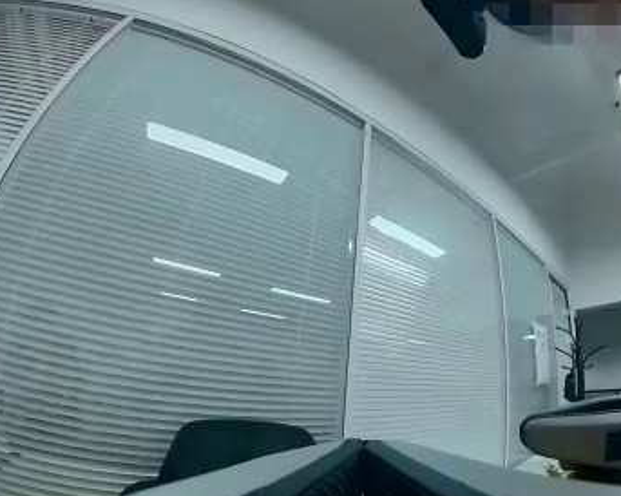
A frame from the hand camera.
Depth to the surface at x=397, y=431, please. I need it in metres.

0.758m.

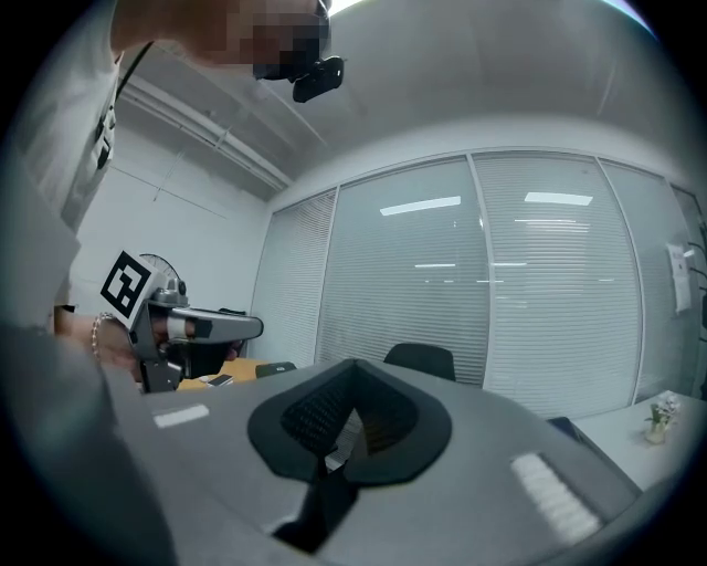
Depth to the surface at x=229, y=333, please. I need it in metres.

0.144m.

